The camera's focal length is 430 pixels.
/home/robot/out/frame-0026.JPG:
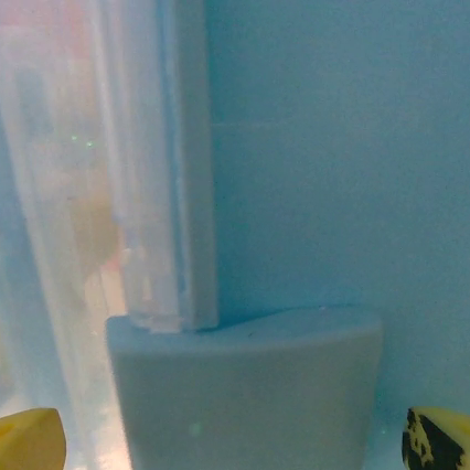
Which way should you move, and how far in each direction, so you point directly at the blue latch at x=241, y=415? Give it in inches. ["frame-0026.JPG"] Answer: 0.1 inches to the right and 0.2 inches up
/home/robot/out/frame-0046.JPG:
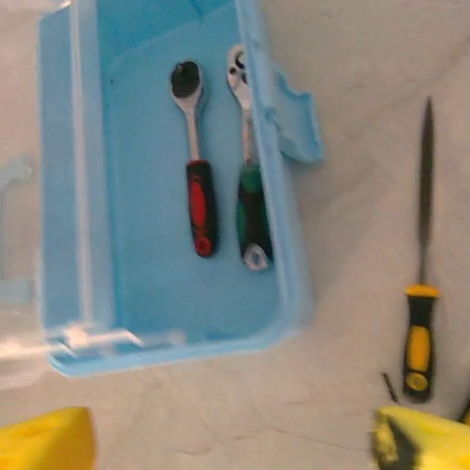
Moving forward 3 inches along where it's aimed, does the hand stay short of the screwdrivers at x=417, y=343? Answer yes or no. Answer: Yes
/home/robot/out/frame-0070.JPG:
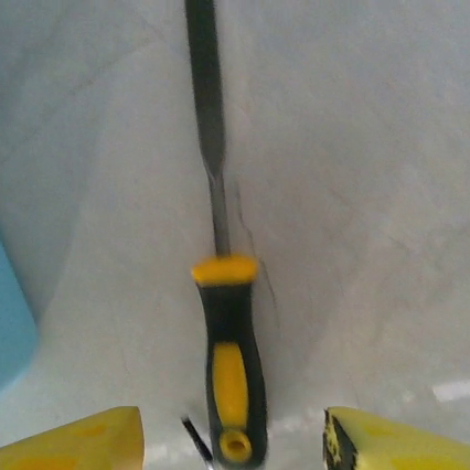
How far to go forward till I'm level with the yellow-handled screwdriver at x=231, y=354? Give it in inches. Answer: 0.9 inches
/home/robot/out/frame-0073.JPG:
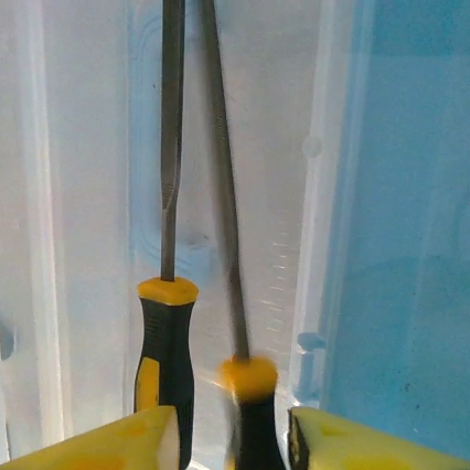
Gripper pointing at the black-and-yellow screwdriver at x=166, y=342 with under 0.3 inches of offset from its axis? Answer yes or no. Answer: No
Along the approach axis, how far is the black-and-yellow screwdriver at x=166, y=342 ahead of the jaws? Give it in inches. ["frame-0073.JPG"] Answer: 1.2 inches
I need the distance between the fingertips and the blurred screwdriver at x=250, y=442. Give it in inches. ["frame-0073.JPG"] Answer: 0.4 inches
